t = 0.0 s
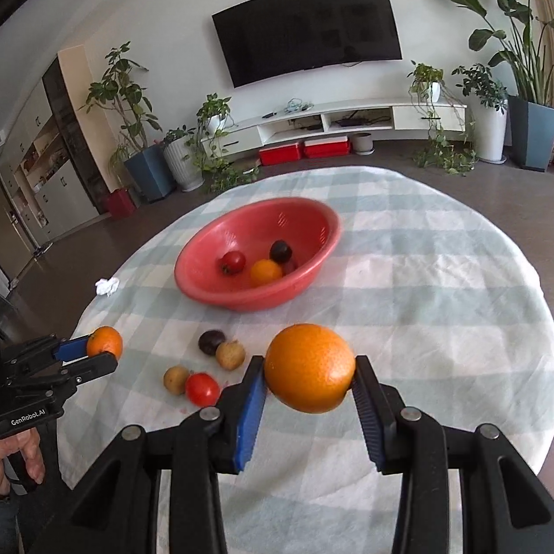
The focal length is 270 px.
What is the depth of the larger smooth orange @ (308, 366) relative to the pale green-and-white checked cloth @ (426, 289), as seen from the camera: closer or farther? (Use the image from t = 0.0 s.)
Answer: closer
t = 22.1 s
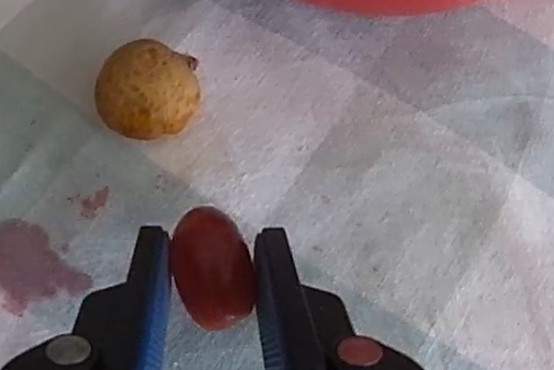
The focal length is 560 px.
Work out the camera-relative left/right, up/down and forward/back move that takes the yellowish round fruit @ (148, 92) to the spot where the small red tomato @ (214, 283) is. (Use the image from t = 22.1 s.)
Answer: 0.6 inches right, 1.6 inches down and 1.2 inches back
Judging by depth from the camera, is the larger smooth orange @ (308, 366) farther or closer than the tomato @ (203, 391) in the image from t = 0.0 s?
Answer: closer
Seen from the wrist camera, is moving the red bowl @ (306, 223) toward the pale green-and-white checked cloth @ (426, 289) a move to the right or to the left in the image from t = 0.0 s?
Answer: right
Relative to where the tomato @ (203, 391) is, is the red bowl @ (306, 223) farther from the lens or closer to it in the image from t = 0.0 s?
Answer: farther
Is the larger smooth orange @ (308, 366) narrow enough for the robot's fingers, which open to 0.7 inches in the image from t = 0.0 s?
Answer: no
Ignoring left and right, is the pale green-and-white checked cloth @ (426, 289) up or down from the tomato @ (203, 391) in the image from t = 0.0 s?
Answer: up
